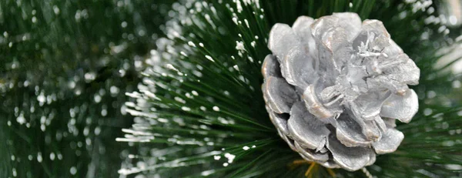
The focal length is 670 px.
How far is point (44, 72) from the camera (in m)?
0.215
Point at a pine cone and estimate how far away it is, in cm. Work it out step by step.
Location: (339, 89)
Opposite edges: (277, 25), (394, 149)
Size in pixels = sqrt((394 - 277)**2 + (149 - 25)**2) = 170 px
Actual size ~ 4.6 cm
Depth = focal length * actual size / size in pixels = 670 * 4.6 / 170 = 18.1 cm
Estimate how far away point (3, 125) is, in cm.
19.9
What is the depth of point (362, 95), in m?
0.180
